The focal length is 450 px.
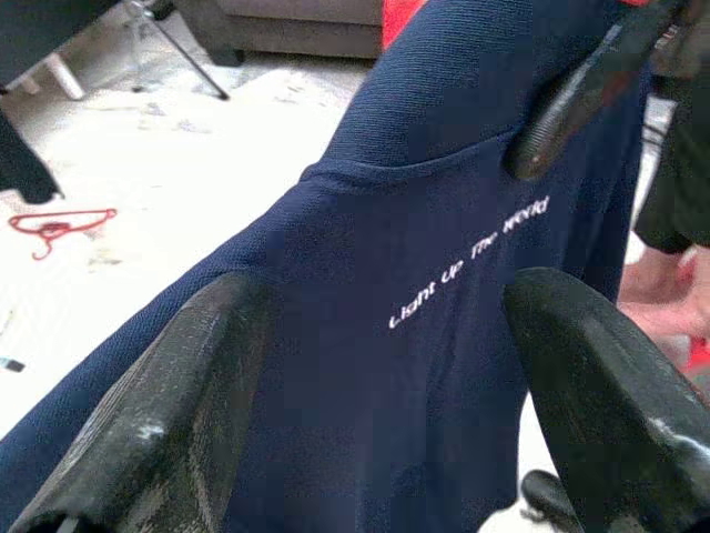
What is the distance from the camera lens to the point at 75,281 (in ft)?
3.83

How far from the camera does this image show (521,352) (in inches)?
3.74

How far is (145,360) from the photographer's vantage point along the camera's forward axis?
2.58 inches

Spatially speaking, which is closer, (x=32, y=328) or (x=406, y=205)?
(x=406, y=205)

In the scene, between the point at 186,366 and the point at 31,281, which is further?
the point at 31,281

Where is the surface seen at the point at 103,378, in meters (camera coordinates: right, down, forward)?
(-0.056, 0.025, 0.097)

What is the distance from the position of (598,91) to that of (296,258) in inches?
4.94

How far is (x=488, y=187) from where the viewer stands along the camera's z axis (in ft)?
0.57

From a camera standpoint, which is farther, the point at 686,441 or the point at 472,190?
the point at 472,190

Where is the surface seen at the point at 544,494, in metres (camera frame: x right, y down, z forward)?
(0.322, 0.400, 0.768)

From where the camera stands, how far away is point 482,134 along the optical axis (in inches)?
5.92

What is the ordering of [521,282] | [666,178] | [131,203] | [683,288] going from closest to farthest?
[521,282] → [666,178] → [683,288] → [131,203]

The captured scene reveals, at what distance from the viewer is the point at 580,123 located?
0.16m

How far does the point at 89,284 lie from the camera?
115.4 cm

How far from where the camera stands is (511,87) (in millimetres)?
145

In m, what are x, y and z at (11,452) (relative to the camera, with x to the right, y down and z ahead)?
(-0.074, 0.041, 0.095)

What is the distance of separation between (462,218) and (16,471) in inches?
5.93

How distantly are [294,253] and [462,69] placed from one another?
72 mm

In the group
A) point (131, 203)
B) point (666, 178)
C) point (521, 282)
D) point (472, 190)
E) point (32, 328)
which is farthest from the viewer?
point (131, 203)

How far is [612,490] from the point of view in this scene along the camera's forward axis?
0.209 ft

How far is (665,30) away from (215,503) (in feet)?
0.68

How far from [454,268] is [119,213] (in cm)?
133.3

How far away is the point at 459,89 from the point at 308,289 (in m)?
0.07
